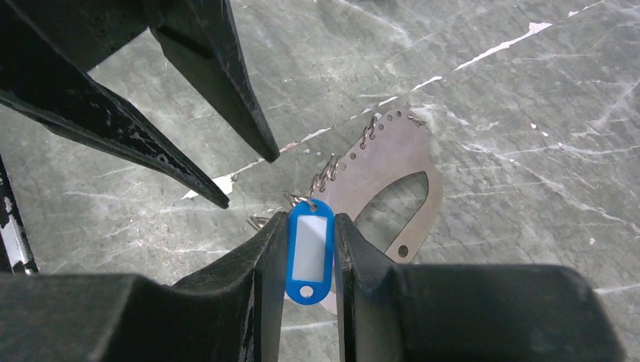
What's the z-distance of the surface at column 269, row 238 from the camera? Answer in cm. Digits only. 10.9
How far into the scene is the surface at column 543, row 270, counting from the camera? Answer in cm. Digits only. 3.4
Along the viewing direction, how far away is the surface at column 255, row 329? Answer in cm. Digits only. 7.6
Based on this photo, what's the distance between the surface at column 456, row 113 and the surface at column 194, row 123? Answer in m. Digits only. 0.198
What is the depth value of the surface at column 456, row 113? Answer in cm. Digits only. 25.2
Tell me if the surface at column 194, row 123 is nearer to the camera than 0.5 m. Yes.
